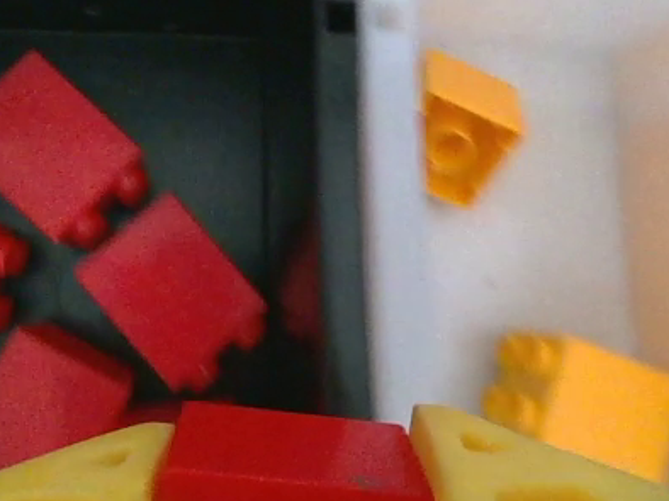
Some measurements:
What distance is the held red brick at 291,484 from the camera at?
Estimated at 7.0 centimeters.
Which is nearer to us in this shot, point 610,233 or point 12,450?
point 12,450
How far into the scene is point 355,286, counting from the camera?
The depth is 13.0 centimeters.
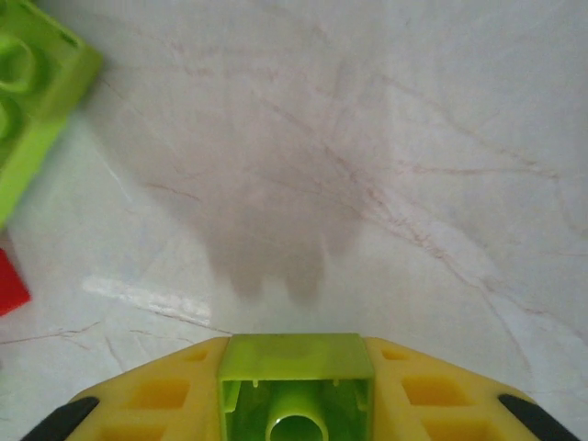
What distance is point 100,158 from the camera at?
Estimated at 10.6 centimeters.
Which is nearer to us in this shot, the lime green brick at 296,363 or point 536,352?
the lime green brick at 296,363
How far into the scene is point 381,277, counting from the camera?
The depth is 10.4 centimeters.
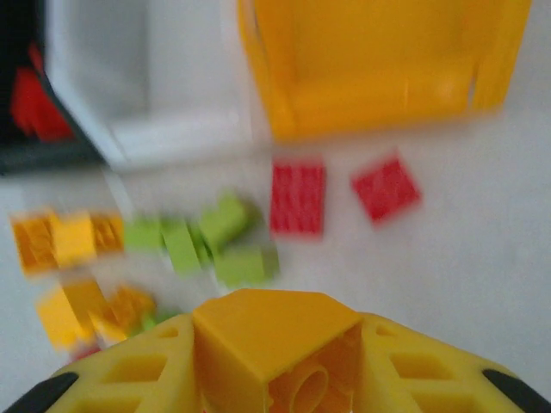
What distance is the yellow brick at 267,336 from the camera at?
Estimated at 7.6 centimeters.
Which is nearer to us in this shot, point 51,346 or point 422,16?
point 422,16
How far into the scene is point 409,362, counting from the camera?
The depth is 7.0 centimeters.
